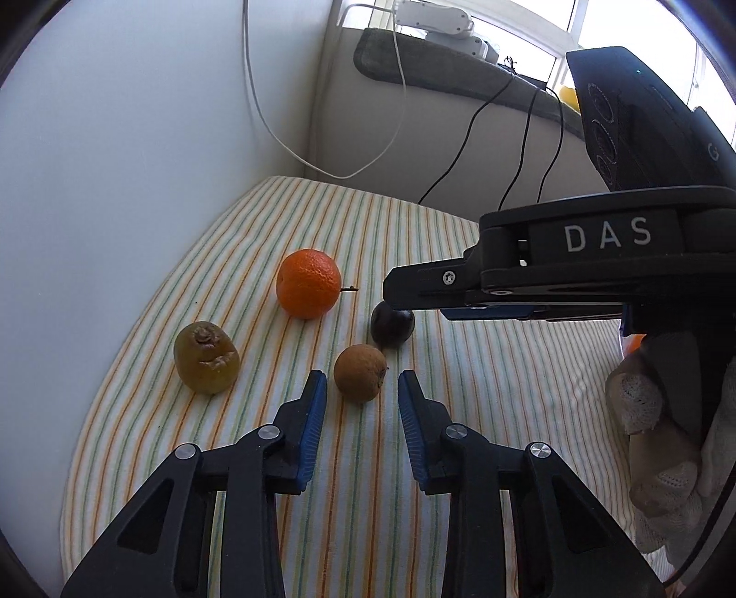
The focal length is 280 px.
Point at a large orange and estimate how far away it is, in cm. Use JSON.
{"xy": [307, 279], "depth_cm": 14.0}
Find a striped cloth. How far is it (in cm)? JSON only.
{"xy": [361, 532], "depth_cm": 9.0}
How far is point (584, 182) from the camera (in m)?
0.330
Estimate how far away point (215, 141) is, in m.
0.163
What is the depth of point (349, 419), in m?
0.126
